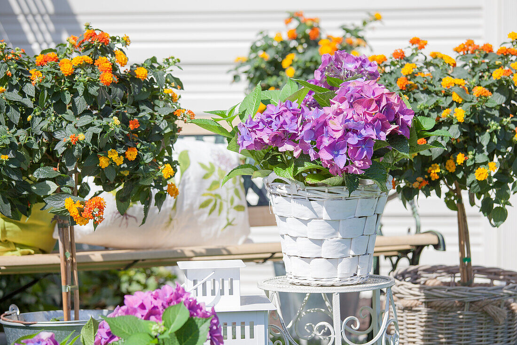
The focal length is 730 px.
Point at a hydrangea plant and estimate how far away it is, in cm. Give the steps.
Location: (325, 128)
Opposite edges: (194, 122), (446, 132)
Apparent size = √((446 - 194)² + (132 - 122)²) = 252 px
Physical size ≈ 42.0 cm
Depth = focal length · physical size / apparent size = 730 · 42.0 / 252 = 121.7 cm
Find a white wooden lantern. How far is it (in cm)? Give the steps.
Location: (228, 299)
Opposite edges: (193, 261), (268, 343)
Apparent size = √((268 - 193)² + (343 - 261)²) = 111 px
Physical size ≈ 19.0 cm
Depth = focal length · physical size / apparent size = 730 · 19.0 / 111 = 125.0 cm
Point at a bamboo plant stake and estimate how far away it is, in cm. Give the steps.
Location: (464, 240)
Opposite edges: (456, 180), (468, 284)
Apparent size = √((468 - 456)² + (284 - 180)²) = 105 px
Physical size ≈ 23.6 cm
Depth = focal length · physical size / apparent size = 730 · 23.6 / 105 = 164.1 cm
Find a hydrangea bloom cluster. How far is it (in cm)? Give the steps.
Location: (332, 127)
Opposite edges: (238, 139), (414, 114)
Apparent size = √((414 - 238)² + (139 - 114)²) = 178 px
Physical size ≈ 28.9 cm
Depth = focal length · physical size / apparent size = 730 · 28.9 / 178 = 118.5 cm
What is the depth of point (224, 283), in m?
1.247
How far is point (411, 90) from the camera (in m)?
1.548
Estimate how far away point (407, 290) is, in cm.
157.7
